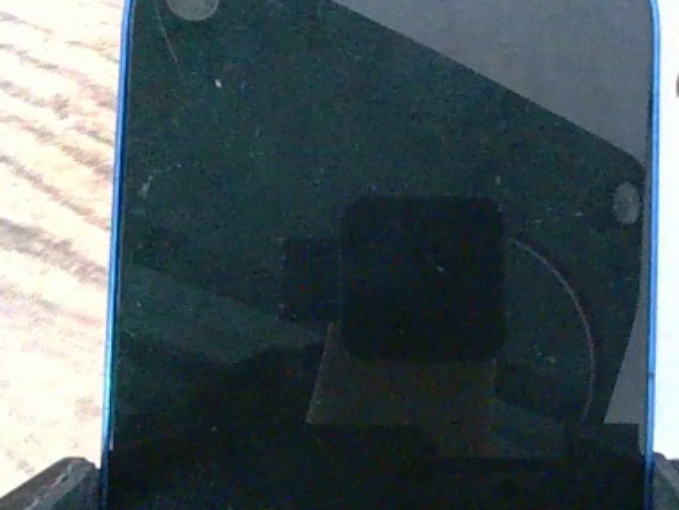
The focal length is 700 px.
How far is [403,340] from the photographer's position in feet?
0.298

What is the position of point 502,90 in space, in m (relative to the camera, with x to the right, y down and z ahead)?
(0.021, -0.022, 0.091)

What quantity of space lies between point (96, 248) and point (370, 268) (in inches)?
4.42

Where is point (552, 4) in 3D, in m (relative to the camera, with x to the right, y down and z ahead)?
(0.028, -0.033, 0.091)

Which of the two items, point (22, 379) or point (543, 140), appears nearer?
point (543, 140)

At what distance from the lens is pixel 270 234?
93mm

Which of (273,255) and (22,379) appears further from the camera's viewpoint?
(22,379)

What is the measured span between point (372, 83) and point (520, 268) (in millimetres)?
31

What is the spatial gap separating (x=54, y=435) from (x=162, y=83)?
0.128 m

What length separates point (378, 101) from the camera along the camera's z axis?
0.092 m

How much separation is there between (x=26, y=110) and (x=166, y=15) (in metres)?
0.114

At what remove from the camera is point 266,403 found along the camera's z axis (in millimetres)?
92

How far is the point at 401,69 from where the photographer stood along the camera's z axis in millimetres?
92

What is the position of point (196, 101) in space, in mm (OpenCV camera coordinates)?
(-19, -21, 94)

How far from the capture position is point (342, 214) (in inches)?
3.63

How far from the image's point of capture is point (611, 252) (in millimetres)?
89

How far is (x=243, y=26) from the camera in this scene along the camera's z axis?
0.095 meters

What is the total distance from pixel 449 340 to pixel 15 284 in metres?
0.145

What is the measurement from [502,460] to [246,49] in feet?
0.209

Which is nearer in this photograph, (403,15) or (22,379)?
(403,15)

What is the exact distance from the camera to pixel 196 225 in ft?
0.307
